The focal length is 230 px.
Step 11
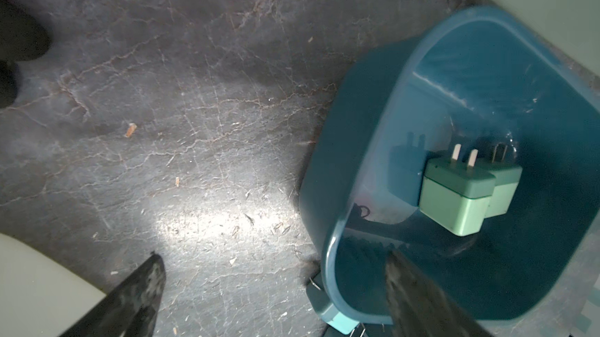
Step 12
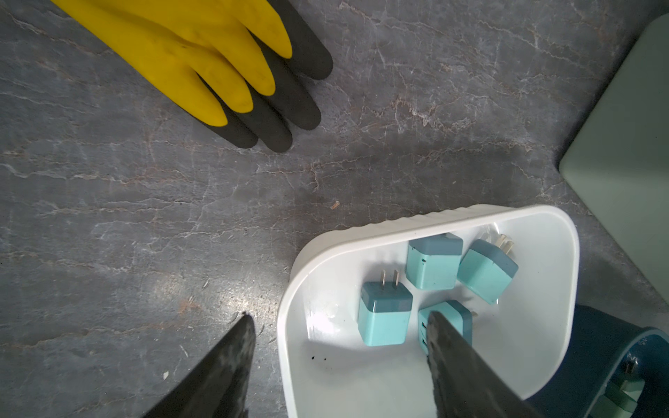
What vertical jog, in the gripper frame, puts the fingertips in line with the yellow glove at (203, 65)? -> Just 9.4 centimetres up.
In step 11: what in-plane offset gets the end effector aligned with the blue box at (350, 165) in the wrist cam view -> Go 3.8 centimetres right and 2.9 centimetres up.
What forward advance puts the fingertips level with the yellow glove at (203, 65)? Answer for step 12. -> Roughly 9.9 centimetres ahead of the tips.
